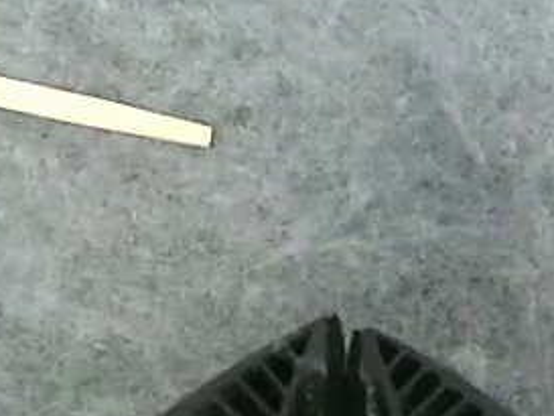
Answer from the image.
Q: What's the camera depth reading for pixel (244, 9), in mm? Leave out the unit.
A: 198
Q: Estimate how far from the lens pixel (445, 390) is. Give it in mm. Leave out the unit.
A: 113
Q: Camera-to-pixel (128, 201) range, in mm? Leave out the unit.
A: 180
Q: Please tell me the depth of pixel (203, 15) as seen from the camera. Give it in mm. Leave out the unit.
A: 196
Q: Taking 300 mm as the threshold, is pixel (35, 155) beyond it from the camera?
A: No
Q: pixel (471, 94) vs pixel (106, 216), which is further away
A: pixel (471, 94)
